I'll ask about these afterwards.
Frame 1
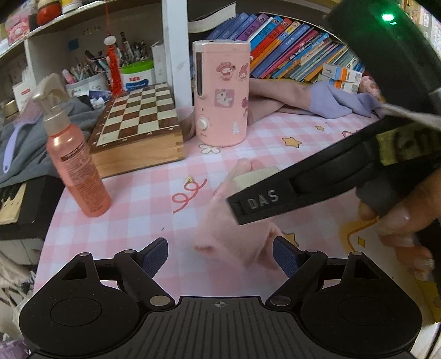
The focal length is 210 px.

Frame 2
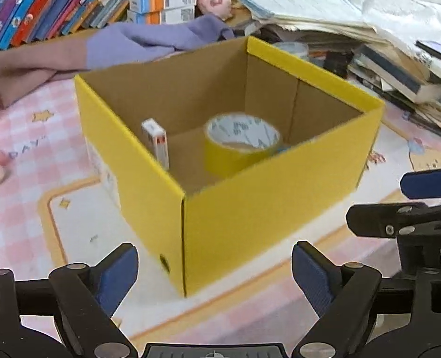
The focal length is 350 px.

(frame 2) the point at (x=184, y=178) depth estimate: 39.3 cm.
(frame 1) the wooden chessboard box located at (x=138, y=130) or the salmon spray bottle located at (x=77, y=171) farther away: The wooden chessboard box.
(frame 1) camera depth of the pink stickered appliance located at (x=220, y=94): 26.0 cm.
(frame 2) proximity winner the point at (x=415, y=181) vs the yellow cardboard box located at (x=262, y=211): The point at (x=415, y=181).
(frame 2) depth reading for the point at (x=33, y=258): 29.4 cm.
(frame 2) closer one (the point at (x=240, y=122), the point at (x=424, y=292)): The point at (x=424, y=292).
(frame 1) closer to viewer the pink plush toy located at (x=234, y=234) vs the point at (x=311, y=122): The pink plush toy located at (x=234, y=234).
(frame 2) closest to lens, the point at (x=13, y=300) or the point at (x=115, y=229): The point at (x=13, y=300).
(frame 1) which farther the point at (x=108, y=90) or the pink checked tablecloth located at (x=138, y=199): The point at (x=108, y=90).
